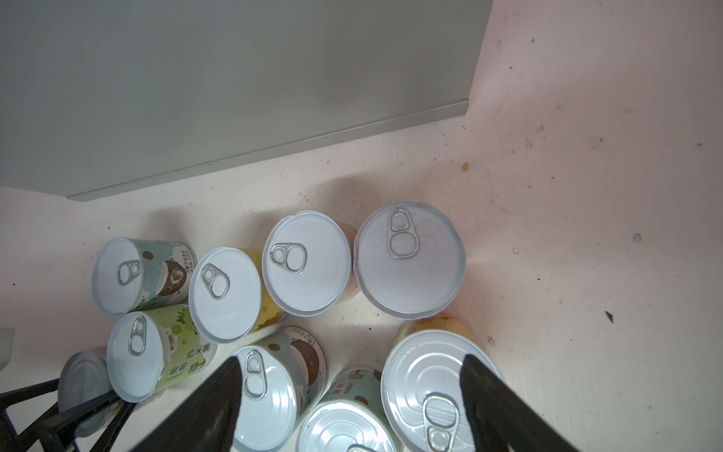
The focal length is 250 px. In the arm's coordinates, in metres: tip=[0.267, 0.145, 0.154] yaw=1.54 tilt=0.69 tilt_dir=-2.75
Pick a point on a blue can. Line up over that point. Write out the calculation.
Blue can: pixel (270, 391)
Where the gripper would land: (394, 310)
Gap right in the image ~ -0.087 m
Gap up in the image ~ -0.051 m
Image right, in the arm's axes = (cos(yaw), sin(yaw)) = (cos(1.54), sin(1.54)) = (0.031, 1.000)
Image up, in the arm's axes = (-sin(yaw), cos(yaw)) = (-1.000, 0.031)
Move = gap right * image right + gap up * image up = -0.087 * (0.031, 1.000) + (-0.051) * (-1.000, 0.031) = (0.048, -0.089) m
New position = tip + move = (0.267, 0.145) + (0.048, -0.089) = (0.315, 0.056) m
Distance to move = sqrt(0.048**2 + (-0.089)**2) = 0.101 m
Already lined up (within 0.02 m)? 0.101 >= 0.02, so no
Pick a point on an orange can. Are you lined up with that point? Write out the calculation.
Orange can: pixel (430, 383)
Where the gripper would land: (394, 310)
Gap right in the image ~ 0.029 m
Gap up in the image ~ -0.032 m
Image right, in the arm's axes = (cos(yaw), sin(yaw)) = (cos(1.54), sin(1.54)) = (0.031, 1.000)
Image up, in the arm's axes = (-sin(yaw), cos(yaw)) = (-1.000, 0.031)
Move = gap right * image right + gap up * image up = 0.029 * (0.031, 1.000) + (-0.032) * (-1.000, 0.031) = (0.033, 0.028) m
New position = tip + move = (0.267, 0.145) + (0.033, 0.028) = (0.300, 0.173) m
Distance to move = sqrt(0.033**2 + 0.028**2) = 0.043 m
Lined up (within 0.02 m)? 0.043 >= 0.02, so no
